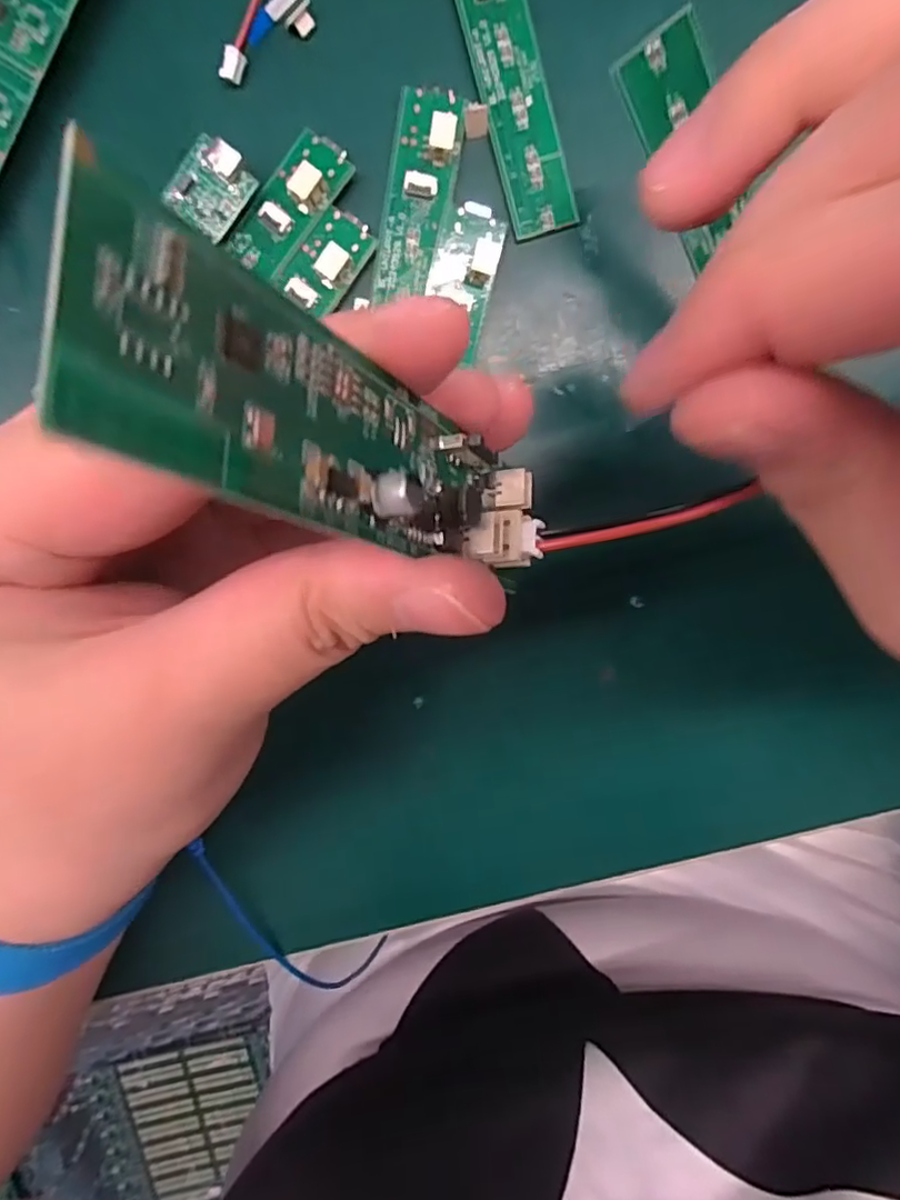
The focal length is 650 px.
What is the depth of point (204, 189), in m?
0.166
